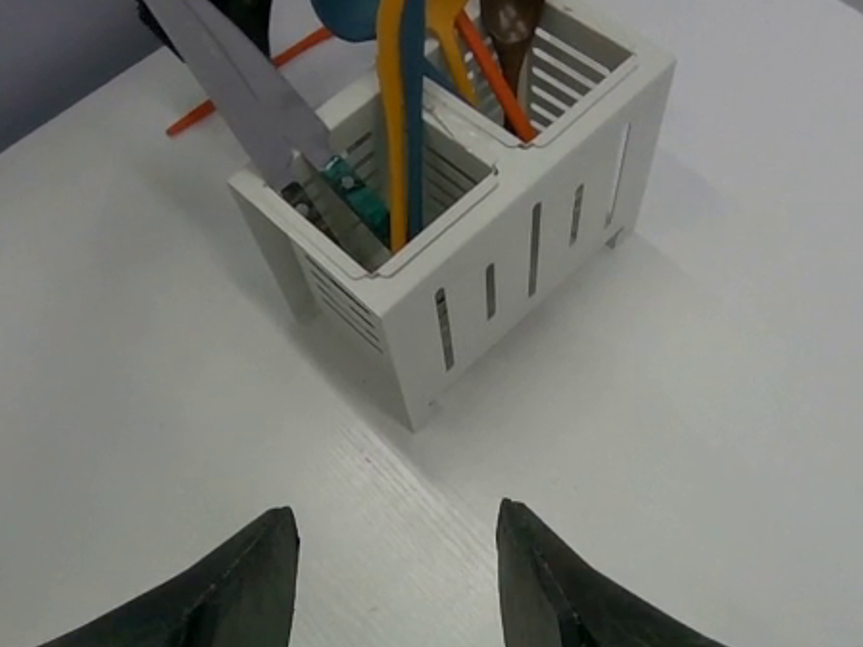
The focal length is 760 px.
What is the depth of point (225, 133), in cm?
52.6
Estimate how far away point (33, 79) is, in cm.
55.1
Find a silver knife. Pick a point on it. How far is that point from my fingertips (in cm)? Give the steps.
Where the fingertips would meet: at (396, 520), depth ≈ 14.9 cm
Silver knife: at (268, 114), depth ≈ 33.1 cm
Ahead = object depth - fingertip depth = 33.1 - 14.9 = 18.2 cm
Right of the fingertips ≈ -6.3 cm
Down from the fingertips ≈ -15.4 cm
Straight-line distance = √(ahead² + right² + down²) = √(18.2² + (-6.3)² + (-15.4)²) = 24.7 cm
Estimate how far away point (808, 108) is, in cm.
48.8
